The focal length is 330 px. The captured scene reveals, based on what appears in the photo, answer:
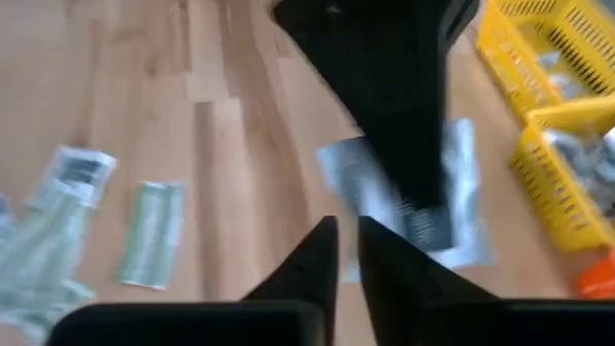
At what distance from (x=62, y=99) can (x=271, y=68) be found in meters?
0.198

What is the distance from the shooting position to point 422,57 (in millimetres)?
99

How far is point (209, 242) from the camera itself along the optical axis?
256 mm

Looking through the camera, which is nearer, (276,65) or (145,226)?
(145,226)

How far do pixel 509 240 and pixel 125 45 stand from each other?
0.411m

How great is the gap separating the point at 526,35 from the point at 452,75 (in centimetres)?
11.5

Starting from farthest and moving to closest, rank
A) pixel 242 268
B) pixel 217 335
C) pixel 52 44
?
pixel 52 44, pixel 242 268, pixel 217 335

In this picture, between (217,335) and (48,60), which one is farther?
(48,60)

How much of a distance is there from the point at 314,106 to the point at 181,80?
134mm

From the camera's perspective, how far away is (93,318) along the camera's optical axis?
0.036m

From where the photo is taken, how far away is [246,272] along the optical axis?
247mm

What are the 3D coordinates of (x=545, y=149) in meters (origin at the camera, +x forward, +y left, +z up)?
(0.247, -0.181, 0.018)

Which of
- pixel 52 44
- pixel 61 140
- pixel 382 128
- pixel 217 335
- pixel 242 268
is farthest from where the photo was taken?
pixel 52 44

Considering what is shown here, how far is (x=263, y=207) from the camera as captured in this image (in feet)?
0.894

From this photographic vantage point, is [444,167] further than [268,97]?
No

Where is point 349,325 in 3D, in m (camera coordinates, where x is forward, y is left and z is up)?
(0.232, -0.029, -0.106)

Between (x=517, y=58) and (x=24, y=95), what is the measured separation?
0.466 meters

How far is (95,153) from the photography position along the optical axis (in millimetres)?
288

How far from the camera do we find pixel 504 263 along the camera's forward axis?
0.844 ft

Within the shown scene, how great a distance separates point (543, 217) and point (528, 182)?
0.101 feet

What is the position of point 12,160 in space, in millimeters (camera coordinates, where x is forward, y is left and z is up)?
(282, 245, 11)

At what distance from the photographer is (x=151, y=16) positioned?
377mm

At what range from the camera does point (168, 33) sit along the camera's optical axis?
1.199 ft
